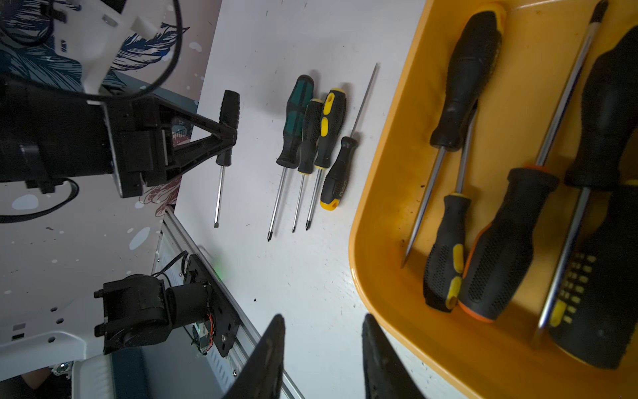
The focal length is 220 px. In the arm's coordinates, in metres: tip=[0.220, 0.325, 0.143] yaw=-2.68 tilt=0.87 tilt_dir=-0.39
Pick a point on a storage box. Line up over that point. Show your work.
Storage box: at (376, 276)
Where the gripper would land: (405, 283)
Offset right in the image ≈ -0.016 m
Offset up in the image ≈ 0.006 m
Image right, in the arm's axes = (cos(yaw), sin(yaw)) = (cos(-2.68), sin(-2.68)) = (-0.895, -0.445)
Image up, in the arm's axes = (-sin(yaw), cos(yaw)) = (0.445, -0.895)
Move = offset right × image right + offset up × image up = -0.016 × (-0.895, -0.445) + 0.006 × (0.445, -0.895) = (0.017, 0.002) m
Target = tip + move = (0.220, 0.325) + (0.017, 0.002) = (0.237, 0.327) m
Length of the move = √(0.017² + 0.002²) = 0.017 m
Lined up before the move (within 0.02 m)? 0.017 < 0.02, so yes
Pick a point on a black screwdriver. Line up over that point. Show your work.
Black screwdriver: at (230, 106)
Where the gripper would land: (405, 283)
Offset right in the image ≈ -0.131 m
Offset up in the image ≈ 0.149 m
Image right, in the arm's axes = (cos(yaw), sin(yaw)) = (cos(-2.68), sin(-2.68)) = (-0.895, -0.445)
Image up, in the arm's axes = (-sin(yaw), cos(yaw)) = (0.445, -0.895)
Move = offset right × image right + offset up × image up = -0.131 × (-0.895, -0.445) + 0.149 × (0.445, -0.895) = (0.184, -0.075) m
Target = tip + move = (0.220, 0.325) + (0.184, -0.075) = (0.404, 0.250) m
Length of the move = √(0.184² + (-0.075)²) = 0.199 m
Lined up before the move (within 0.02 m)? 0.199 ≥ 0.02, so no
